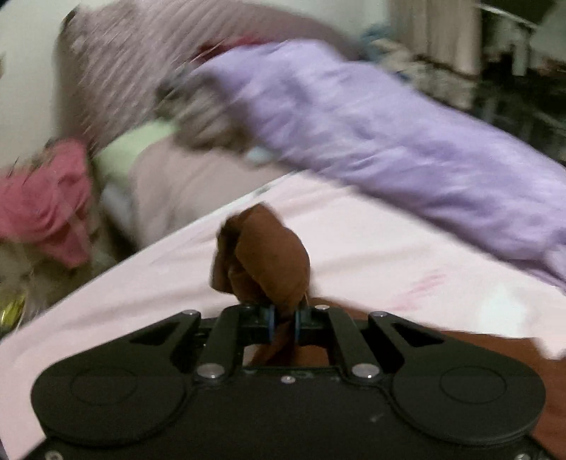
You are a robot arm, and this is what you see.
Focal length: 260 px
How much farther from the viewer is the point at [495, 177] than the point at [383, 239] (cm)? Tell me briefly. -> 10.5 cm.
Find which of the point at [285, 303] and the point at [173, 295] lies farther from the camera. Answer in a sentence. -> That would be the point at [173, 295].
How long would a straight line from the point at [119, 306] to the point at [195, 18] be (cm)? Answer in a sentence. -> My estimate is 88.9 cm.
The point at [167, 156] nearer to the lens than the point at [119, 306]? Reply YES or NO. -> NO
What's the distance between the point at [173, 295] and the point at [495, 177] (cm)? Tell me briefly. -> Roughly 65.7 cm.
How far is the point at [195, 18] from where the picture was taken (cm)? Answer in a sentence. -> Its depth is about 62.6 cm.
